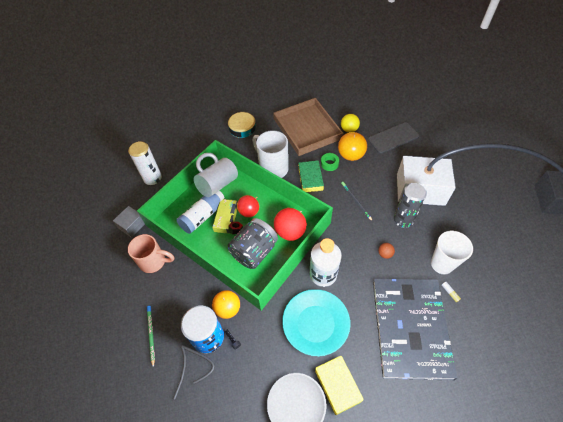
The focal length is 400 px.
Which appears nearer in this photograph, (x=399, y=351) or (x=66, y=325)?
(x=399, y=351)

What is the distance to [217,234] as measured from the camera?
1060 mm

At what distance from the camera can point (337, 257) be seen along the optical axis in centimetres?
88.9

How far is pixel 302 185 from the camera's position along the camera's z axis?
111.5cm

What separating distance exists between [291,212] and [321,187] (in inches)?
6.61

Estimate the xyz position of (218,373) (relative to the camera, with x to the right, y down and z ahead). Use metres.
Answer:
(-0.138, 0.354, 0.873)

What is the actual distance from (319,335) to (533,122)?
963 mm

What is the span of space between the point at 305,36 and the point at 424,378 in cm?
124.9

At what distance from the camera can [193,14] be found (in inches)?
64.28

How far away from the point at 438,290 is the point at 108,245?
837 mm

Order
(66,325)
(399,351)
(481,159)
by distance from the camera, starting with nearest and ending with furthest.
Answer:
(399,351) → (66,325) → (481,159)

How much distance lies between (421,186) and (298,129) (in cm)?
45.5

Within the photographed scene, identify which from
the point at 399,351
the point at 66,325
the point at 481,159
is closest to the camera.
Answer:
the point at 399,351

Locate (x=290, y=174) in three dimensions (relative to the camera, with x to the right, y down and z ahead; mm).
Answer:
(26, -106, 1166)

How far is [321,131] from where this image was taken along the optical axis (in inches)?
49.28

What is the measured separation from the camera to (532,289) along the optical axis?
3.136ft

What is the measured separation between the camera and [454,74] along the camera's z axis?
1.384 meters

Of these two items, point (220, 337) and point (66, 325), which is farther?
point (66, 325)

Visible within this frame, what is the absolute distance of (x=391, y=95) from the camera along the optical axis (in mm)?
1337

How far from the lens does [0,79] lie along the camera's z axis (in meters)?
1.441

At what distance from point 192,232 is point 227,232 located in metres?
0.096

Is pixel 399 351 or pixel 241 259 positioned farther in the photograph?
pixel 241 259

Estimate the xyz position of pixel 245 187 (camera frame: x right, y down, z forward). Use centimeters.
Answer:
(-10.2, -6.7, 114.2)
